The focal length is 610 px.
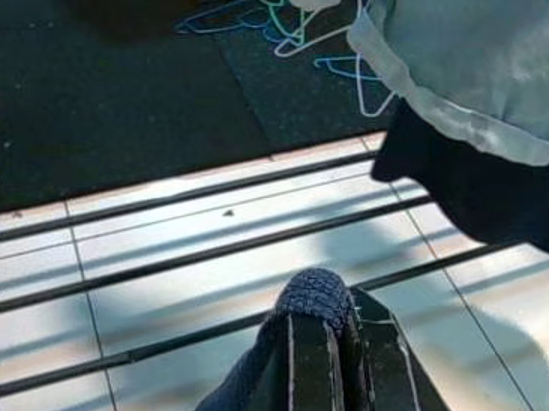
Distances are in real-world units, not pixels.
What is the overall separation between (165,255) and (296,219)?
0.23 meters

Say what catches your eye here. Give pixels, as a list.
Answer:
- black mat (38,71)
- denim (516,9)

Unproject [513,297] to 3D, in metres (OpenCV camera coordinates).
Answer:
(0.395, 0.151, 0.980)

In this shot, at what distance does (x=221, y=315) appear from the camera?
0.90 m

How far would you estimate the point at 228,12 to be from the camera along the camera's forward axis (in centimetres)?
134.2

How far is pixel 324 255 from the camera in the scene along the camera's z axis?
995 millimetres

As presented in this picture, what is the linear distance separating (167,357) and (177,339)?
7.3cm

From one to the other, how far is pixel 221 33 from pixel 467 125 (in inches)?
38.78

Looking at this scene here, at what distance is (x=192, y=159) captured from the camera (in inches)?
42.54

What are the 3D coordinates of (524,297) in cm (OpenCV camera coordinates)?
(41.3, 15.1, 98.2)

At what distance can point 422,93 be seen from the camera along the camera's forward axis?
417mm

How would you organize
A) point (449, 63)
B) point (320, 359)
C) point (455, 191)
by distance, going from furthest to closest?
point (455, 191) → point (449, 63) → point (320, 359)

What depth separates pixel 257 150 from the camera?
1112 mm

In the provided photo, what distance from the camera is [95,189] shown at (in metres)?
1.02

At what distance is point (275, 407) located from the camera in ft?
0.25

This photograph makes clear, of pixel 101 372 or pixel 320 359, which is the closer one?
pixel 320 359

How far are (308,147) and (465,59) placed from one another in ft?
2.47

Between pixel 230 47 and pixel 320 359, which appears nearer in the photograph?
pixel 320 359
